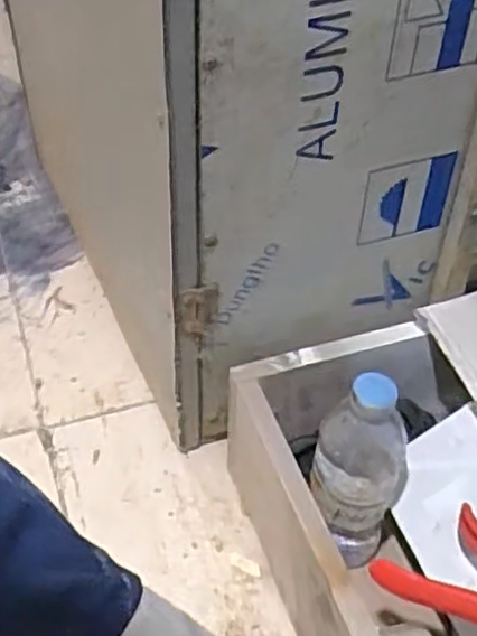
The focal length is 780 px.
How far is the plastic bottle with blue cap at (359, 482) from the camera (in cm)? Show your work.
Edges: (362, 373), (356, 567)
Actual span ≈ 15.2 cm
Span in the image = √((362 − 356)² + (567 − 373)²) = 194 px
Distance = focal length × actual span / span in the image = 780 × 15.2 / 194 = 61.1 cm
